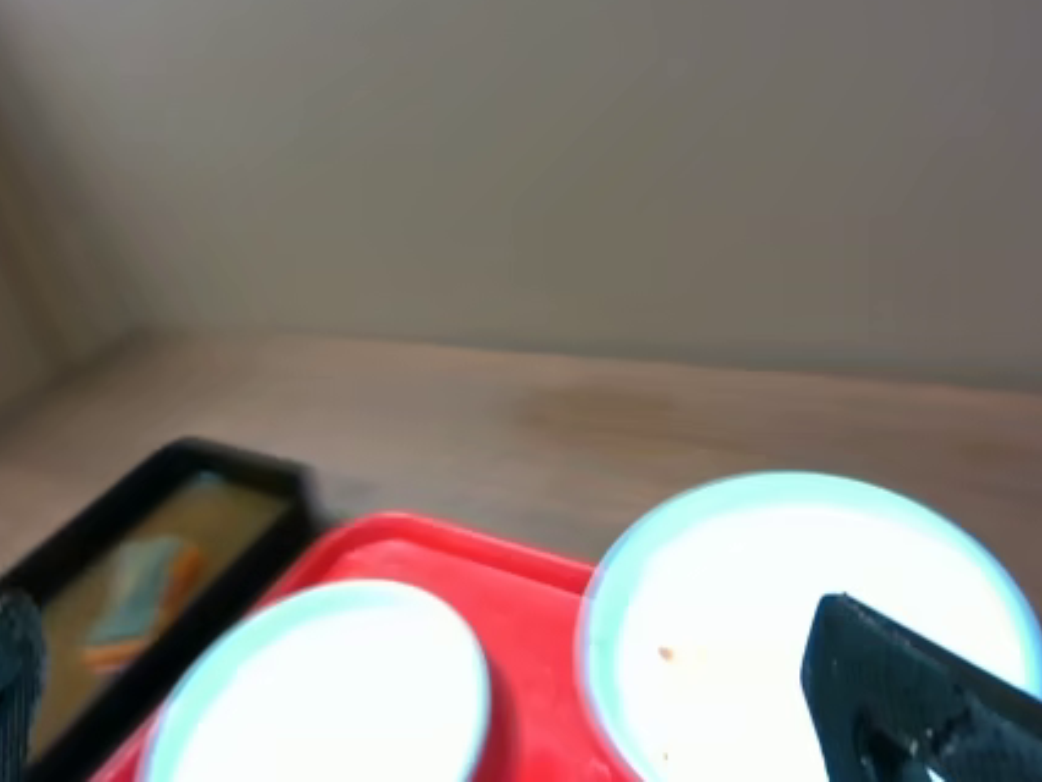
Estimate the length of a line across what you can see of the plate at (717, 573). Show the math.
Real span ~ 19.0 cm
Edge pixels: (587, 695), (988, 554)
Span in pixels = sqrt((988 - 587)**2 + (695 - 554)**2) = 425 px
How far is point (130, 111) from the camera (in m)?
0.836
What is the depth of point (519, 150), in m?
0.613
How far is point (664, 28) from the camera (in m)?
0.506
